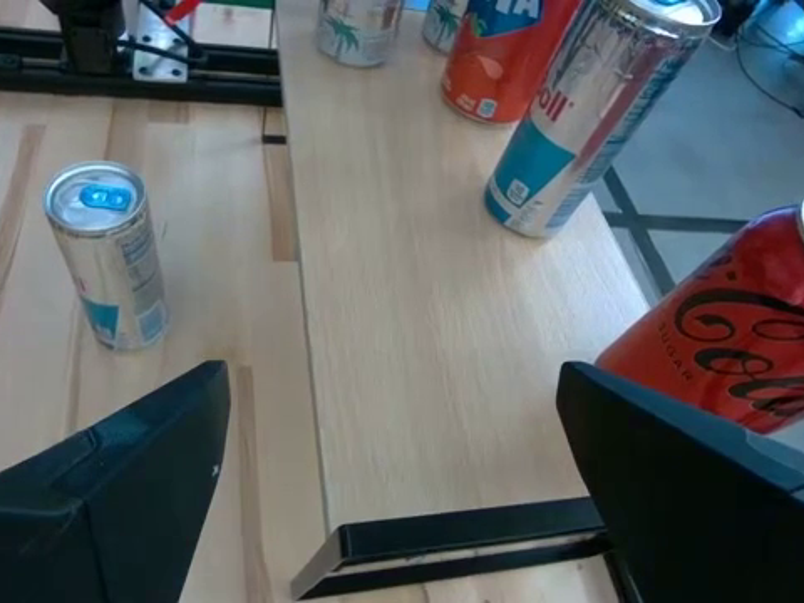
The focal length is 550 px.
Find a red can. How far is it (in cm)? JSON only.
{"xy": [764, 342], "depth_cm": 17.8}
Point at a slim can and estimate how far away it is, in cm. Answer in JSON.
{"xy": [97, 210], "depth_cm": 29.1}
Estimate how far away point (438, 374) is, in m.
0.259
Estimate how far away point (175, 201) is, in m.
0.473
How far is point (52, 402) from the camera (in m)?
0.359
